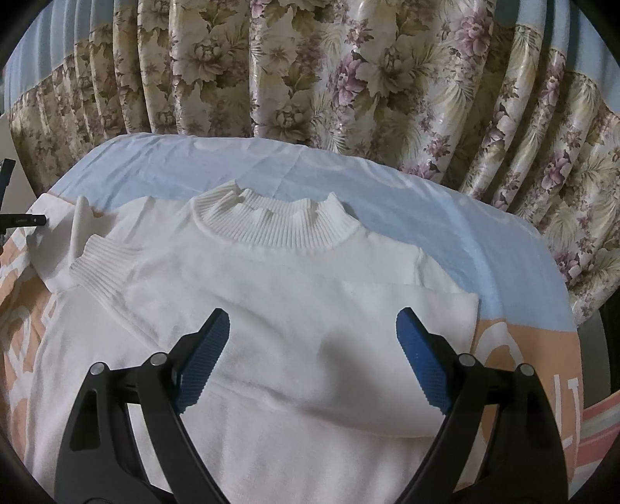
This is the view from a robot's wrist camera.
<question>Estimate how far from the lens point (433, 194) is. (Unit: inches) Roughly is fine.</question>
<answer>About 13 inches from the camera.</answer>
<question>Estimate how far from the lens point (117, 252) is. (Unit: inches) Roughly is fine.</question>
<answer>About 8 inches from the camera.</answer>
<question>Estimate how far from the lens point (212, 406) is. (Unit: inches) Roughly is fine.</question>
<answer>About 5 inches from the camera.</answer>
<question>Estimate how far from the lens point (352, 70) is. (Unit: inches) Roughly is fine.</question>
<answer>About 14 inches from the camera.</answer>
